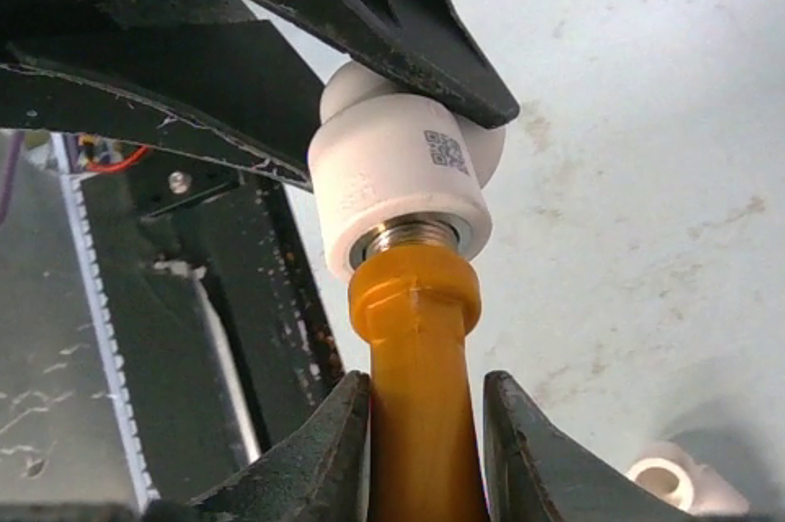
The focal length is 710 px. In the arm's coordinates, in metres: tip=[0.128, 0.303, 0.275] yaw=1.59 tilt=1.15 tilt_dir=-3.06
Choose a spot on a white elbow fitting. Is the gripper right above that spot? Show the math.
White elbow fitting: at (399, 159)
Where the gripper would land: (428, 387)
Gap right in the image ≈ -0.004 m
Gap up in the image ≈ 0.045 m
Image right, in the arm's axes = (cos(yaw), sin(yaw)) = (cos(1.59), sin(1.59)) = (-0.019, 1.000)
Image up, in the arm's axes = (-sin(yaw), cos(yaw)) = (-1.000, -0.019)
Move = gap right * image right + gap up * image up = -0.004 * (-0.019, 1.000) + 0.045 * (-1.000, -0.019) = (-0.045, -0.005) m
Goal = tip + move = (0.128, 0.303) + (-0.045, -0.005) = (0.083, 0.298) m
Length of the move = sqrt((-0.045)^2 + (-0.005)^2) = 0.045 m
Lined up (within 0.02 m)? 0.045 >= 0.02, so no
